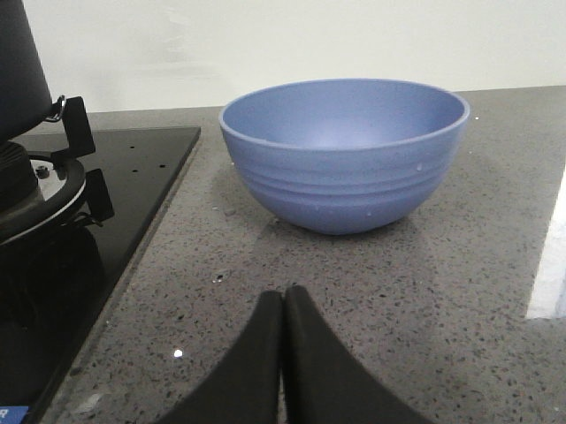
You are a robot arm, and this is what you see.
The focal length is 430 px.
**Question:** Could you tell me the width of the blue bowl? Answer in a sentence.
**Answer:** To fit around the blue bowl, the fingers should spread 12 centimetres.

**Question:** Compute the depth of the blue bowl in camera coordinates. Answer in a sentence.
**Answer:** The estimated depth of the blue bowl from the camera is 20 centimetres.

